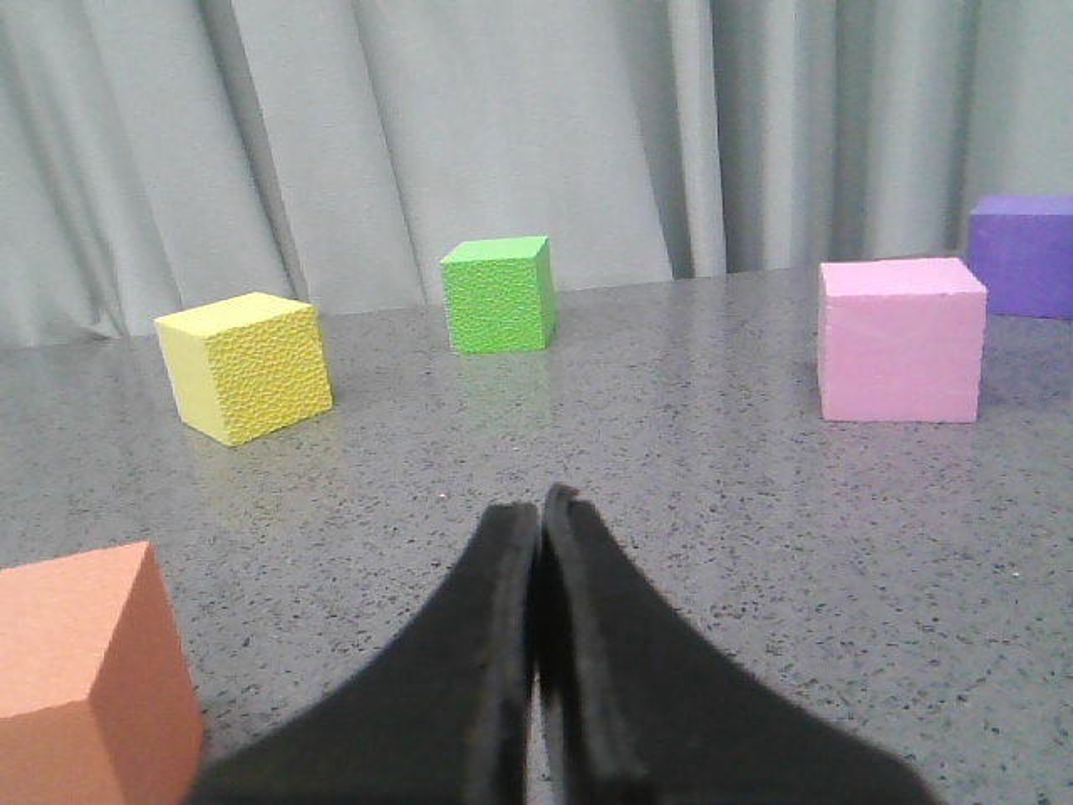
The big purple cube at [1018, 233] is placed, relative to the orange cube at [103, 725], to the right in this shot.
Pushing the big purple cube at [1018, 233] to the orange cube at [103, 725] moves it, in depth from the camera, closer
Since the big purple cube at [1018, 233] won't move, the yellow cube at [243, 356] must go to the right in the image to meet it.
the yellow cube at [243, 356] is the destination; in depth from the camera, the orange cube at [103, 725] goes farther
